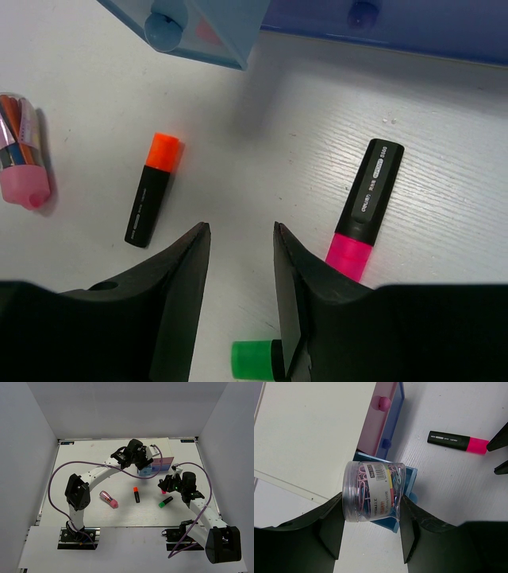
### For this frame, decide whether the end effector is aligned with the pink-capped highlighter at column 365, row 207 to within 4.2 cm.
(a) No (b) Yes
a

### For alignment with the green-capped highlighter at column 254, row 359, what lateral step should the arm take? (in cm)
0.7 cm right

### How far does the TCP still need to travel forward to reach the level of the pink-capped highlighter at column 365, row 207?
(a) 15.7 cm (b) 4.6 cm (c) 28.9 cm (d) 8.5 cm
b

### what is distance of the green-capped highlighter at column 254, row 359 to the camera
(a) 11.8 cm (b) 22.1 cm
b

